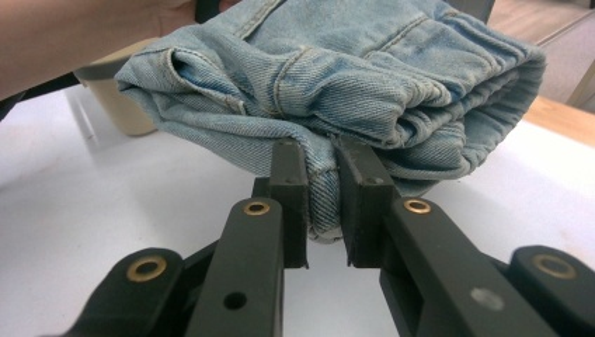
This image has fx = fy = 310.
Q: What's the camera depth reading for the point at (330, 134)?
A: Approximately 0.113 meters
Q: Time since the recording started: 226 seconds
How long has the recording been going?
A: The recording has been going for 226 seconds.
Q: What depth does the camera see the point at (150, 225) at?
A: Approximately 0.254 meters
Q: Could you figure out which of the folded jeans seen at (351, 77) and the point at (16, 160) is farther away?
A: The point at (16, 160)
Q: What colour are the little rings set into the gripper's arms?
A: The little rings are a brassy gold colour.
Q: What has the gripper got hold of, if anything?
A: The gripper is pinching a fold of light blue denim between its jaws.
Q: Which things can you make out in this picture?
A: I can see a bundled denim garment, black gripper jaws, part of a person's arm, a white surface and a beige and grey object in the background.
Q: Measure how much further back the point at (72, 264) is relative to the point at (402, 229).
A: Approximately 0.163 meters
